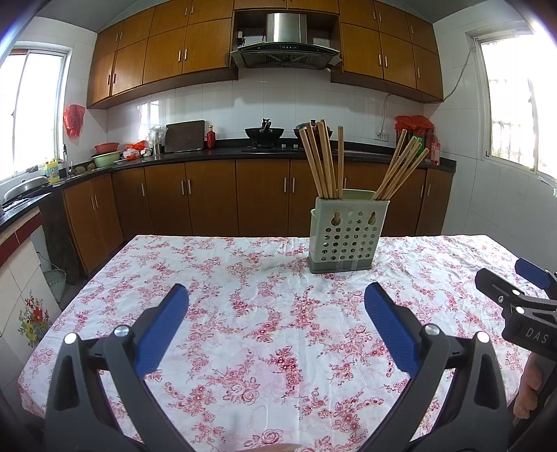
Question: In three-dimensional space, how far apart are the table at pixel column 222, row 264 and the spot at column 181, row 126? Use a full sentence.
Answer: The table at pixel column 222, row 264 and the spot at column 181, row 126 are 72.3 in apart.

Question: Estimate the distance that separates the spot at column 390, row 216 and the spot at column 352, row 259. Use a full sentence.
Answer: The spot at column 352, row 259 lies at a distance from the spot at column 390, row 216 of about 56.1 in.

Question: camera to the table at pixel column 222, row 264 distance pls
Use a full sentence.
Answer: Looking through the camera, the table at pixel column 222, row 264 is about 15.4 in away.

